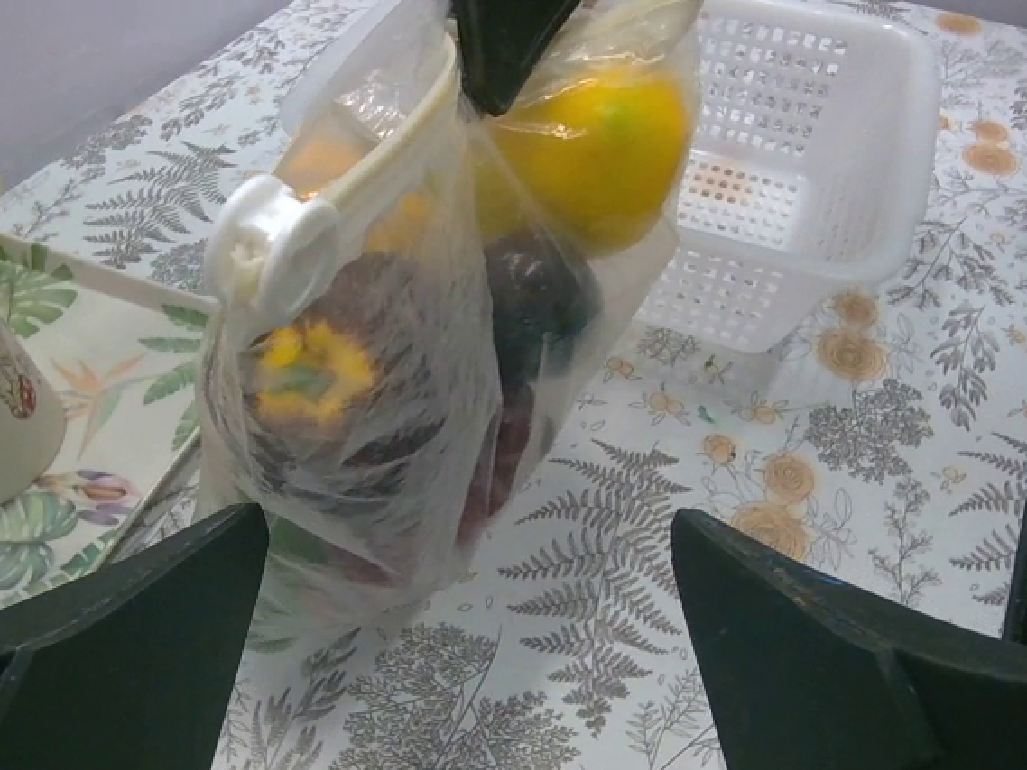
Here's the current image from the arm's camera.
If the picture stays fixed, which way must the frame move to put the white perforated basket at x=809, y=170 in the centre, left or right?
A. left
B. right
B
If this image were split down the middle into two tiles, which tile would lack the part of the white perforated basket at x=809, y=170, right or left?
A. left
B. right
A
